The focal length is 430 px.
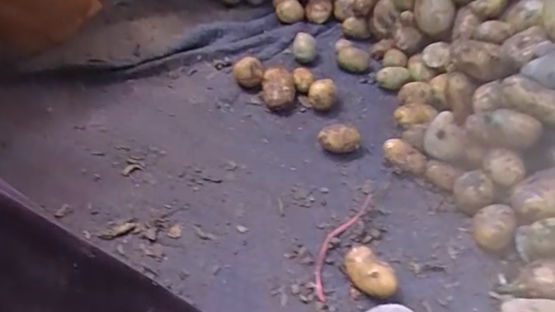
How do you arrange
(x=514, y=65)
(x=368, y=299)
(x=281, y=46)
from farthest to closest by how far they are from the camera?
(x=281, y=46) → (x=514, y=65) → (x=368, y=299)

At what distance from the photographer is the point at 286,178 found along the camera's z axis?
65.3 centimetres

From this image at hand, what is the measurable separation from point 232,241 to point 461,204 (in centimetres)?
34.8

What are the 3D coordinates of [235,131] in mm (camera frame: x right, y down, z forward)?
(-69, -40, 705)

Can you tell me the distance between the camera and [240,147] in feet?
2.239

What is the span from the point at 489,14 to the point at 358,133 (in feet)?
1.202

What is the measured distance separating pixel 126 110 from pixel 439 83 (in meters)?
0.576

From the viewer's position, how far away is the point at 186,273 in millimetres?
542

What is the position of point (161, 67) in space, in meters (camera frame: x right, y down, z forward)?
(-0.205, -0.157, 0.756)

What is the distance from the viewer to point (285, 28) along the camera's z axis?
839 mm

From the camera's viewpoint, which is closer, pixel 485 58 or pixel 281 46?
pixel 485 58

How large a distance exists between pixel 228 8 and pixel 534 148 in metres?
0.564

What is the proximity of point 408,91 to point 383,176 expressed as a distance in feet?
0.693

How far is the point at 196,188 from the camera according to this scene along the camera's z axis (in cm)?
62.9

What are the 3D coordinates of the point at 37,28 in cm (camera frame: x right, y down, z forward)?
(-42.3, -22.4, 75.3)

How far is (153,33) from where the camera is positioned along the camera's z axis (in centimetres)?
75.5

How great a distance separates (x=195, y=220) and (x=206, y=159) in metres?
0.110

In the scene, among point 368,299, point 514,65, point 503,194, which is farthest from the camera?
point 514,65

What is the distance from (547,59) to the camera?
0.611 meters

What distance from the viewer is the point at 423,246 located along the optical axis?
0.604 m

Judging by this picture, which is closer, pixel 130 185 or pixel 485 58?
pixel 130 185

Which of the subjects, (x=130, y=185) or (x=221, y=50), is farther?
(x=221, y=50)

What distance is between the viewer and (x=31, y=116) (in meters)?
0.718
